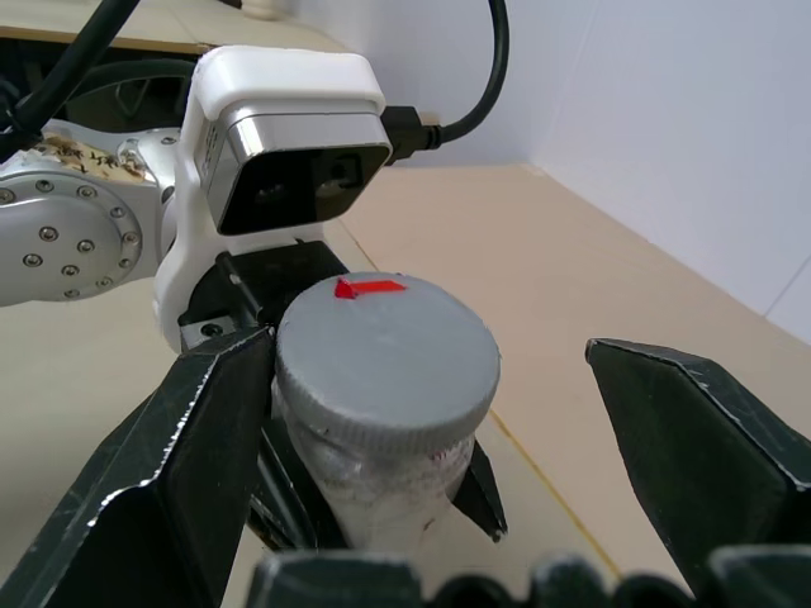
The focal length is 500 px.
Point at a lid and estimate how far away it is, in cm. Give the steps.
Location: (384, 346)
Endpoints: (276, 355), (498, 371)
Size in pixels = √((498 − 276)² + (371 − 355)²) = 223 px
True size ≈ 4.4 cm
Distance from the camera = focal length × true size ÷ size in pixels = 500 × 4.4 ÷ 223 = 9.9 cm
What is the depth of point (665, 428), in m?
0.077
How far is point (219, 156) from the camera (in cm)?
11.8
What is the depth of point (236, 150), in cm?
11.1
